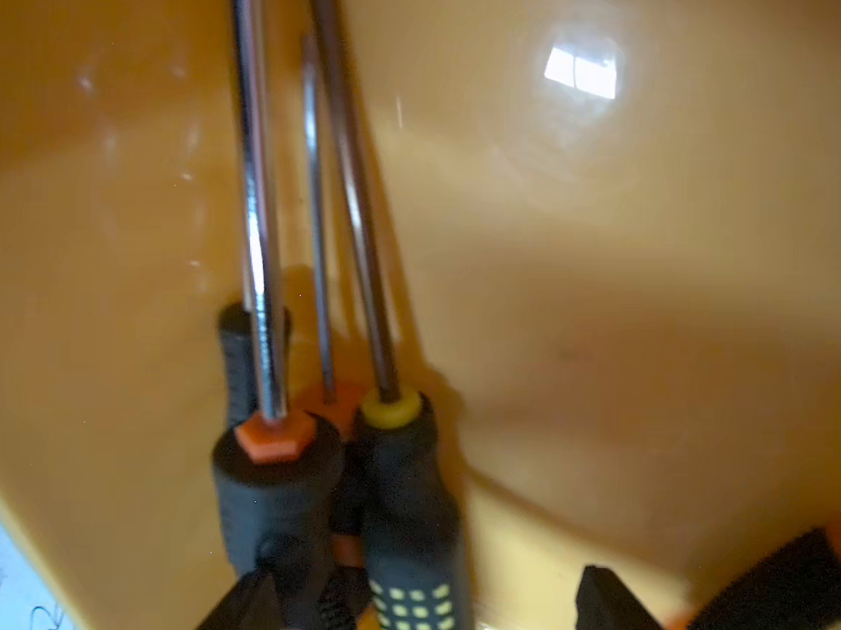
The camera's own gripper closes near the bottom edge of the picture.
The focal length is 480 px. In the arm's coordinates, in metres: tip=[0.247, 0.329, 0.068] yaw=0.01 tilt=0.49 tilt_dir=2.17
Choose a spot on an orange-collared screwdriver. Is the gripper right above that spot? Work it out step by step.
Orange-collared screwdriver: pixel (277, 491)
Going straight down, the gripper lands at: (445, 564)
Error right in the image ≈ -0.026 m
Error up in the image ≈ 0.022 m
Image right, in the arm's axes = (cos(yaw), sin(yaw)) = (cos(0.01), sin(0.01)) = (1.000, 0.010)
Image up, in the arm's axes = (-sin(yaw), cos(yaw)) = (-0.010, 1.000)
Move = error right × image right + error up × image up = -0.026 × (1.000, 0.010) + 0.022 × (-0.010, 1.000) = (-0.026, 0.022) m
New position = tip + move = (0.247, 0.329) + (-0.026, 0.022) = (0.221, 0.351) m
Distance to move = √((-0.026)² + 0.022²) = 0.034 m
Lined up (within 0.02 m)? 0.034 ≥ 0.02, so no
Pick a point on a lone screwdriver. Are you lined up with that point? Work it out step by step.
Lone screwdriver: pixel (789, 596)
Going straight down, the gripper lands at: (445, 564)
Error right in the image ≈ 0.070 m
Error up in the image ≈ 0.000 m
Image right, in the arm's axes = (cos(yaw), sin(yaw)) = (cos(0.01), sin(0.01)) = (1.000, 0.010)
Image up, in the arm's axes = (-sin(yaw), cos(yaw)) = (-0.010, 1.000)
Move = error right × image right + error up × image up = 0.070 × (1.000, 0.010) + 0.000 × (-0.010, 1.000) = (0.070, 0.001) m
New position = tip + move = (0.247, 0.329) + (0.070, 0.001) = (0.317, 0.330) m
Distance to move = √(0.070² + 0.001²) = 0.070 m
Lined up (within 0.02 m)? 0.070 ≥ 0.02, so no
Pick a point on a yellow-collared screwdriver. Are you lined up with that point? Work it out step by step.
Yellow-collared screwdriver: pixel (411, 536)
Going straight down, the gripper lands at: (445, 564)
Error right in the image ≈ -0.007 m
Error up in the image ≈ 0.006 m
Image right, in the arm's axes = (cos(yaw), sin(yaw)) = (cos(0.01), sin(0.01)) = (1.000, 0.010)
Image up, in the arm's axes = (-sin(yaw), cos(yaw)) = (-0.010, 1.000)
Move = error right × image right + error up × image up = -0.007 × (1.000, 0.010) + 0.006 × (-0.010, 1.000) = (-0.007, 0.006) m
New position = tip + move = (0.247, 0.329) + (-0.007, 0.006) = (0.240, 0.335) m
Distance to move = √((-0.007)² + 0.006²) = 0.009 m
Lined up (within 0.02 m)? 0.009 < 0.02, so yes
